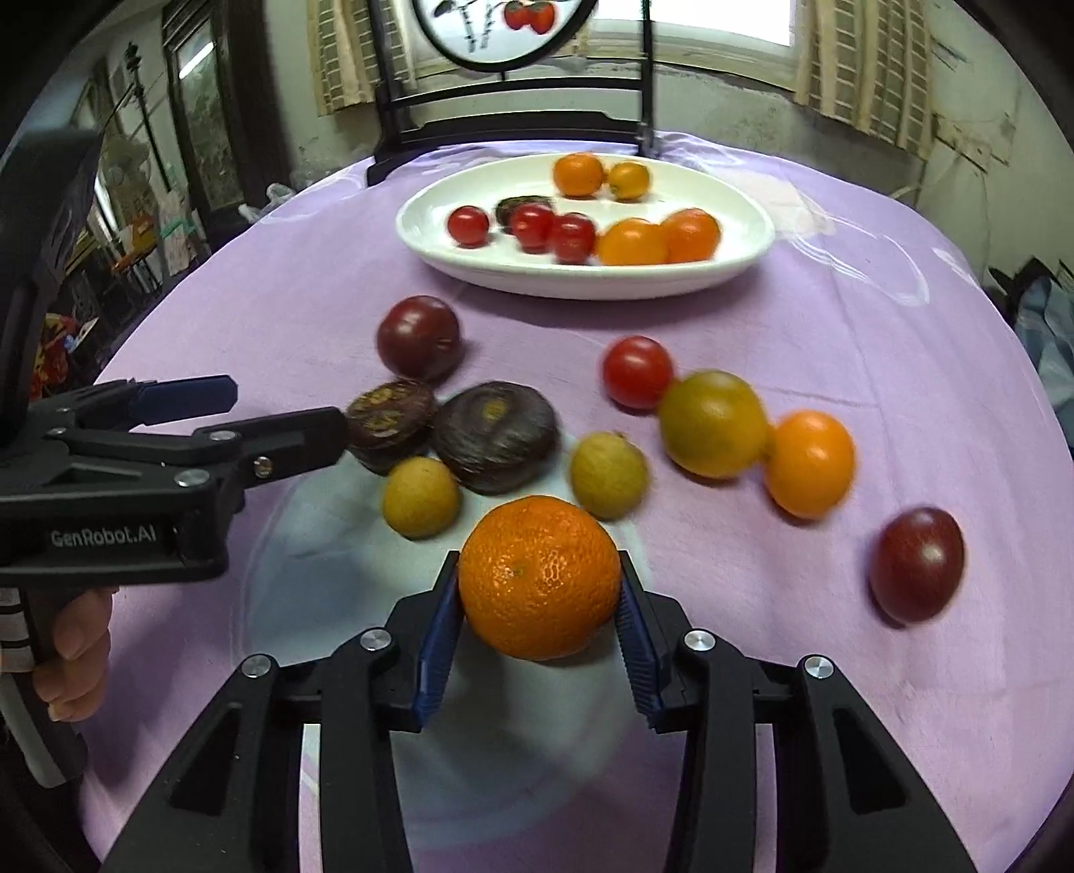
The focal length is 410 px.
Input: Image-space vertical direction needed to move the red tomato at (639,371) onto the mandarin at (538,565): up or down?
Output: down
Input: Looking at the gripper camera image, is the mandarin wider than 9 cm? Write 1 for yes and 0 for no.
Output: 0
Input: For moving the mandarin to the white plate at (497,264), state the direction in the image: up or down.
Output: up
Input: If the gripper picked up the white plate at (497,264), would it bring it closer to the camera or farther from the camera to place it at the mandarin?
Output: closer
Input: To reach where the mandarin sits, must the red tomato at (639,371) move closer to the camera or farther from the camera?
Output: closer
